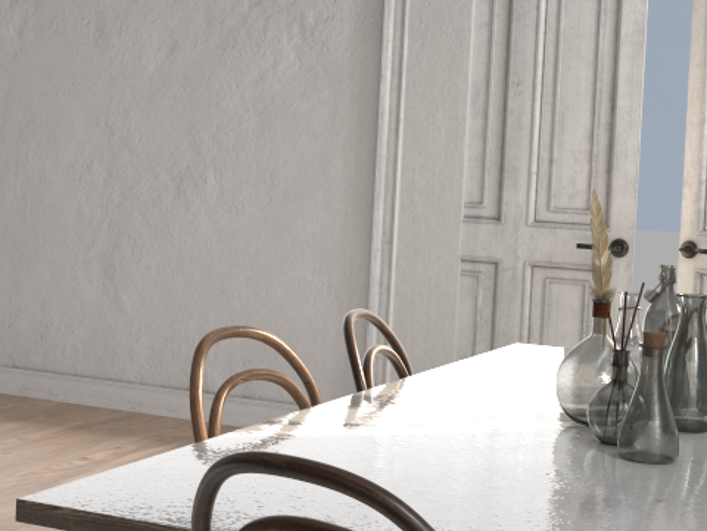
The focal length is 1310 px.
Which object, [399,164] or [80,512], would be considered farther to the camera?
[399,164]

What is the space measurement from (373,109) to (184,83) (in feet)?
3.40

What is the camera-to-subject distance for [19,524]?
4.49 metres

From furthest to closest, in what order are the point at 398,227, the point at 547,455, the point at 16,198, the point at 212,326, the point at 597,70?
1. the point at 16,198
2. the point at 212,326
3. the point at 398,227
4. the point at 597,70
5. the point at 547,455

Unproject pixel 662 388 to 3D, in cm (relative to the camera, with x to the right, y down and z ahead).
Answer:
(51, 20, 216)

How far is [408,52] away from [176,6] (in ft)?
4.21

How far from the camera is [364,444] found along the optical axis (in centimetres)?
219

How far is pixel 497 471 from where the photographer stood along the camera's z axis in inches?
80.2

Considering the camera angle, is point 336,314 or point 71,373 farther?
point 71,373

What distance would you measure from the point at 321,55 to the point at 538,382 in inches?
136

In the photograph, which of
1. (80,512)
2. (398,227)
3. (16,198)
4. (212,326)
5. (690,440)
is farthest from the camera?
(16,198)

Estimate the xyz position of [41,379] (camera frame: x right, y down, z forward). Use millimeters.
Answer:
(-1614, 589, 6854)

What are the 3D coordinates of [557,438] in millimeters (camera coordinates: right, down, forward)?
(361, 305, 2325)

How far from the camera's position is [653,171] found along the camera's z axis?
46.4m

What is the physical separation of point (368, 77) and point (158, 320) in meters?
1.64

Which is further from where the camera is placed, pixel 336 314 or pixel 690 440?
pixel 336 314

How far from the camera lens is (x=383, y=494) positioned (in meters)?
1.36

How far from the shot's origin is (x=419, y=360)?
6.01 meters

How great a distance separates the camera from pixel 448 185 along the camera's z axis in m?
5.92

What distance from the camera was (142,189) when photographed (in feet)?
21.6

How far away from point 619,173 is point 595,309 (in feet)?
10.7

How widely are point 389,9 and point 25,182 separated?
7.31ft

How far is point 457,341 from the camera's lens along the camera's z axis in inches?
235
